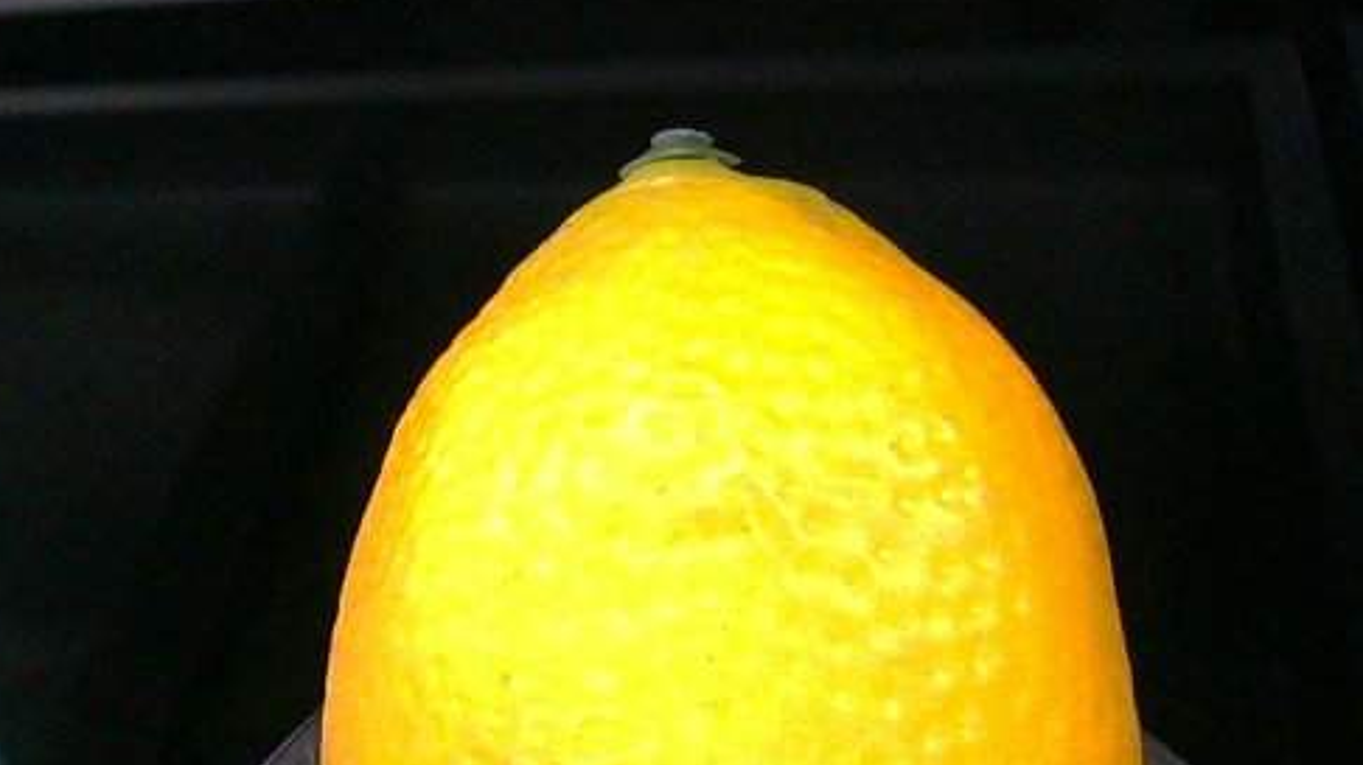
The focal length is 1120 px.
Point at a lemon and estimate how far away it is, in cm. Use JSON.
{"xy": [733, 699], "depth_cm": 6.2}
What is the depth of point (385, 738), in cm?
6.8
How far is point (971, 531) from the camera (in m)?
0.067
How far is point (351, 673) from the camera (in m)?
0.072
